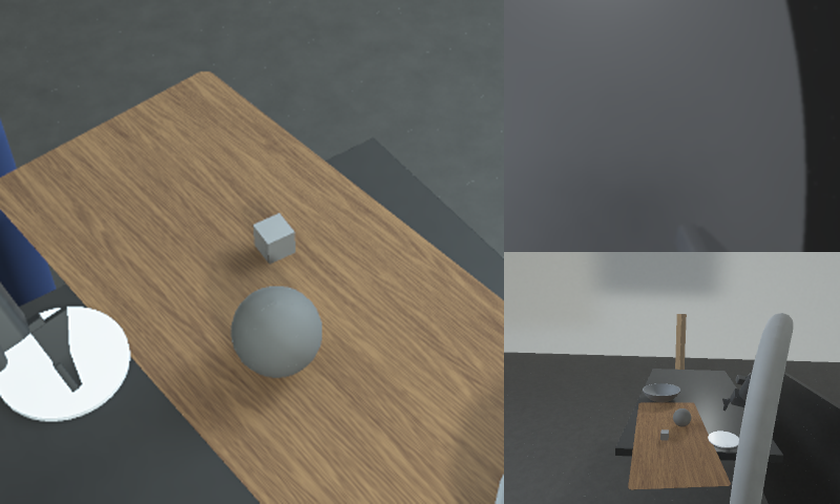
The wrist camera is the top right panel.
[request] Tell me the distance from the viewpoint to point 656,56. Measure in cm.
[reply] 16.5
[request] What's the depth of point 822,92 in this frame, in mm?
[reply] 502
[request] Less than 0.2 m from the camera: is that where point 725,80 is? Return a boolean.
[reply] true
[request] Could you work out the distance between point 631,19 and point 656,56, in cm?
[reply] 2.2
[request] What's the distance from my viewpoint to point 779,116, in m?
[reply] 0.171
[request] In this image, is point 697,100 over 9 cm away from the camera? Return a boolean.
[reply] true
